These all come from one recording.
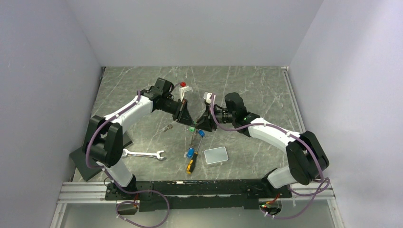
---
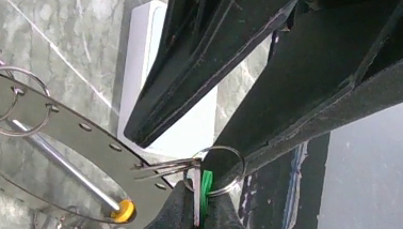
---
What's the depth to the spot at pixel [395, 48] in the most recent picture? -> 4.6 inches.
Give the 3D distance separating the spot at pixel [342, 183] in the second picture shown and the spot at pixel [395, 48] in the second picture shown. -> 16.6 inches.
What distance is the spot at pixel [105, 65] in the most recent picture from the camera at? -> 12.3 inches.
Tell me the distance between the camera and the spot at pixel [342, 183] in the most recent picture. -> 20.2 inches.
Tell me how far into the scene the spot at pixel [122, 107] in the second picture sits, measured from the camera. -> 12.5 inches.
